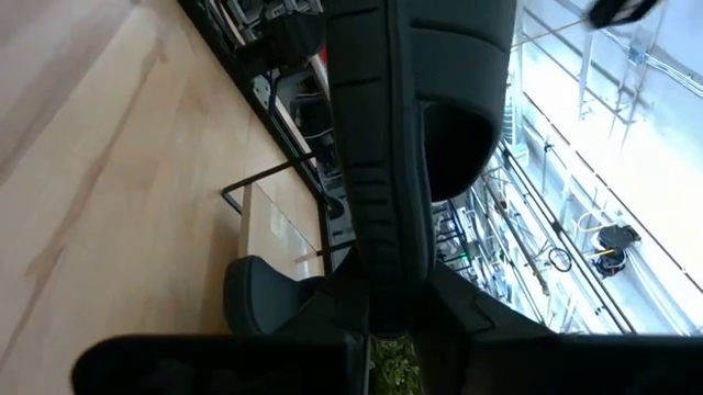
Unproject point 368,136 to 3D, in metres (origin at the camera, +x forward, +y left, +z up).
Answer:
(0.077, -0.003, 0.014)

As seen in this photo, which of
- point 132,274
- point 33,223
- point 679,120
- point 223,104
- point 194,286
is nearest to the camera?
point 33,223

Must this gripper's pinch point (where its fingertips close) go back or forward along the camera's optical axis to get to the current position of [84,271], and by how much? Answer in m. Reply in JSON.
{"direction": "forward", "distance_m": 0.135}

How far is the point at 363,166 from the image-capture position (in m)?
0.08

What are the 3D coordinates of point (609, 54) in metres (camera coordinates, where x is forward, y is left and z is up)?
(3.243, -2.372, 1.341)

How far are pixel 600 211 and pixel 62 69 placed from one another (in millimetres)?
4706

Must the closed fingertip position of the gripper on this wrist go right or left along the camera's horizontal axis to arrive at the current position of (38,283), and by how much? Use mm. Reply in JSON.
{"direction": "left", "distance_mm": 202}

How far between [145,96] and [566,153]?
4649 millimetres

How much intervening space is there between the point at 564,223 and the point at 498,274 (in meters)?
1.02

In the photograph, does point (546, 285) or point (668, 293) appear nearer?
point (668, 293)

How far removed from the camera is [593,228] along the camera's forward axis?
401.7 cm

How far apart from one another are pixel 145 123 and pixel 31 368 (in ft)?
0.78

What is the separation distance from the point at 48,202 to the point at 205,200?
0.19 m

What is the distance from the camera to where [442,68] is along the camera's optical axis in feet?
0.26

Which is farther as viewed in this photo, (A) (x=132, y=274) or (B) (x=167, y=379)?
(A) (x=132, y=274)

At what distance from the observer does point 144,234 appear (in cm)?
30.8

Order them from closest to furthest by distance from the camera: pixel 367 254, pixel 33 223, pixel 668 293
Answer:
pixel 367 254
pixel 33 223
pixel 668 293

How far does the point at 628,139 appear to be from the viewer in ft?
10.92

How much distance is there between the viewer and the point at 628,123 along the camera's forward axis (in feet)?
10.68

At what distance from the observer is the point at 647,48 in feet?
9.28

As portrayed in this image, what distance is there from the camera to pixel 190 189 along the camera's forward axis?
398mm

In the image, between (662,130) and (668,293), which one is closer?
(662,130)

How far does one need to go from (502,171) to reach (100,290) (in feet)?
16.68

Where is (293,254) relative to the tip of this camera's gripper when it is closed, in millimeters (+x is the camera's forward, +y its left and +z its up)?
(392, 94, -59)

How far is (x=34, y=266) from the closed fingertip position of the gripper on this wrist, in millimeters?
233

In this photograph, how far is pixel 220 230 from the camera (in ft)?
1.39

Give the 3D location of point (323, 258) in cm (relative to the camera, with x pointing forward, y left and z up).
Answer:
(76.7, 6.3, -12.8)
